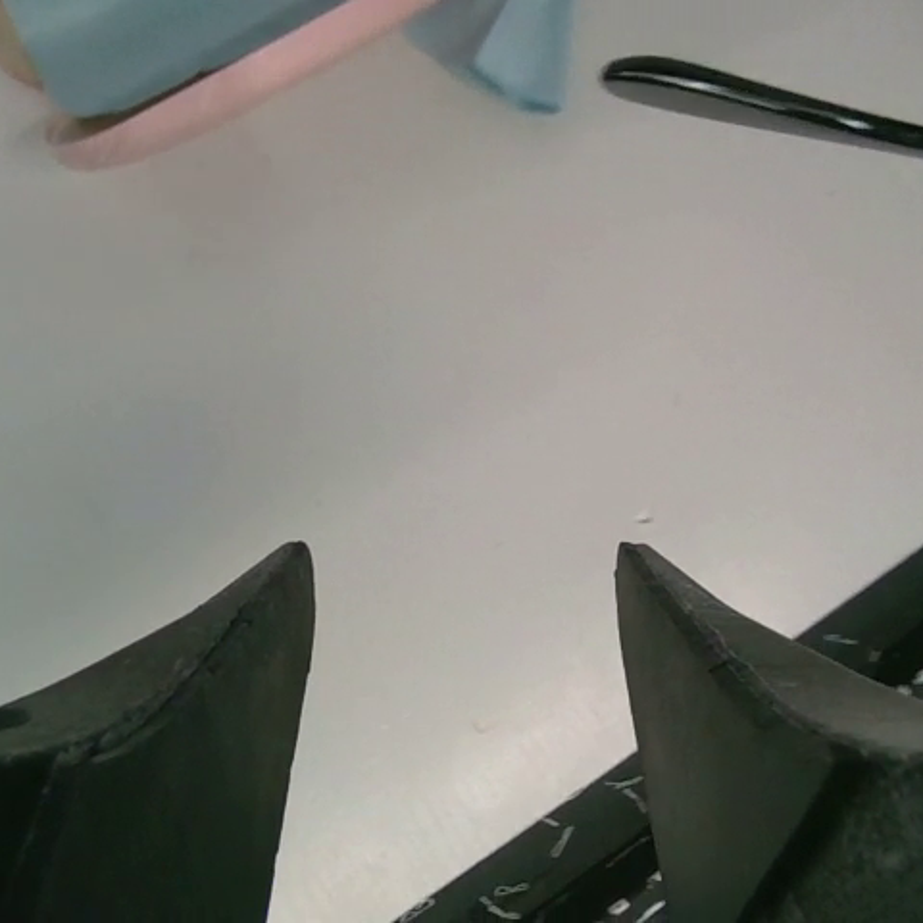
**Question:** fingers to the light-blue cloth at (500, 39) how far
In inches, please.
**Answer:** 8.7in

